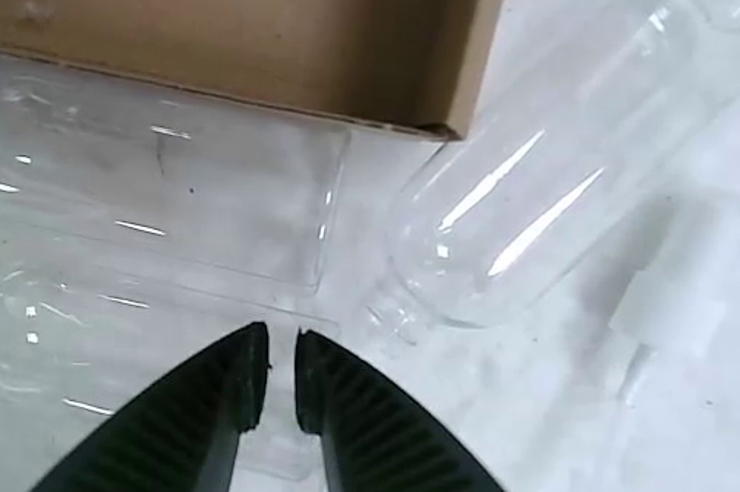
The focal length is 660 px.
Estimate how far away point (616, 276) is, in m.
0.195
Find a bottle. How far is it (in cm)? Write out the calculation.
Position in the image: (498, 215)
Edge pixels: (517, 82), (634, 204)
Apparent size = √((634 − 517)² + (204 − 82)²) = 169 px
Real size ≈ 4.9 cm
Depth = focal length × real size ÷ apparent size = 660 × 4.9 ÷ 169 = 19.1 cm
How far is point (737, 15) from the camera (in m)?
0.183
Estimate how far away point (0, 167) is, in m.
0.190
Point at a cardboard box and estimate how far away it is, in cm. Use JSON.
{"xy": [349, 22], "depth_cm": 18.4}
